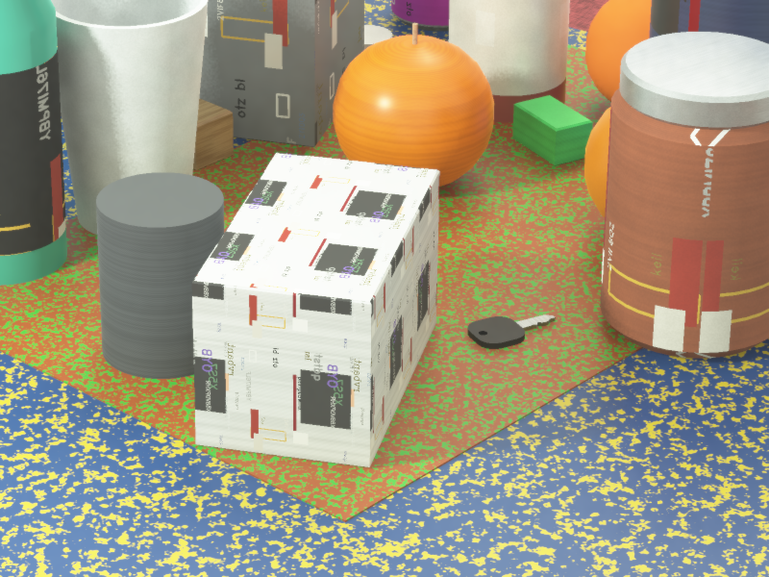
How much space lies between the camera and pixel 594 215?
1.30m

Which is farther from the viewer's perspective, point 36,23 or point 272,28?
point 272,28

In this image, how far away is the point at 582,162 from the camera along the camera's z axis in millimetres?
1354

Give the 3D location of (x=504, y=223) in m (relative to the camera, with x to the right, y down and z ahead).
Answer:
(0.057, -0.031, 1.292)

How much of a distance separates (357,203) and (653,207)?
125 millimetres

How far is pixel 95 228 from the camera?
4.182 ft

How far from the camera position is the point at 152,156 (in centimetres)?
125.0

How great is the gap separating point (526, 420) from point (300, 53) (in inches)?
11.50

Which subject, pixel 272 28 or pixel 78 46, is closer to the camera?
pixel 78 46

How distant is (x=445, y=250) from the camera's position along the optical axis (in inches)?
49.83

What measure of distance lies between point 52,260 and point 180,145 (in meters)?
0.08

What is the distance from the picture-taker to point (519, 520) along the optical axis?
106.1 cm

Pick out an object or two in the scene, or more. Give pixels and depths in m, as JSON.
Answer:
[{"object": "cup", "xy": [128, 89], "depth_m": 1.228}, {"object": "jar", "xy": [689, 196], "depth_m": 1.135}]

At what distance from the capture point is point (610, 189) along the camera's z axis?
3.832 feet

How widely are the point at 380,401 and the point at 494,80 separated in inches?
13.04

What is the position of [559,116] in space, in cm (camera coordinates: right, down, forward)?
(8.7, -8.5, 135.3)

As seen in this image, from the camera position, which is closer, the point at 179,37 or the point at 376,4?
the point at 179,37

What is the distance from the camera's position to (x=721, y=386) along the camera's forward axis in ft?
3.79
